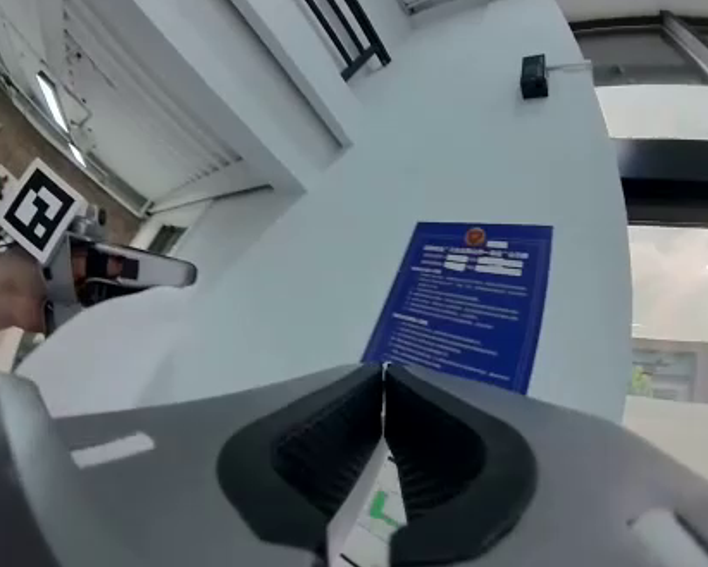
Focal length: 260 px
Relative to the camera, is the spot at 386,4 nearer than the spot at 376,262? Write 1 for yes and 0 for no.
Answer:
0
Please give distance of the spot at 517,311 from the spot at 386,4. Tell me briefly.
Answer:
About 2625 mm.
Looking at this photo, would you say the spot at 517,311 is nearer to the camera than the spot at 383,73? Write 1 for yes and 0 for no.
Answer:
1
How far away does the spot at 178,216 sit from the point where this was shot? Answer in a sentence.
Answer:
It's 2994 mm away.
What's the depth to the spot at 448,105? Tell me briefly.
Answer:
Approximately 758 mm.
Can you estimate how far the spot at 383,73 is from the spot at 579,107? Tell me briefly.
Answer:
approx 1370 mm
what's the real distance the spot at 448,105 to the spot at 376,262
Tell me briefly.
Answer:
Around 667 mm, point to point.
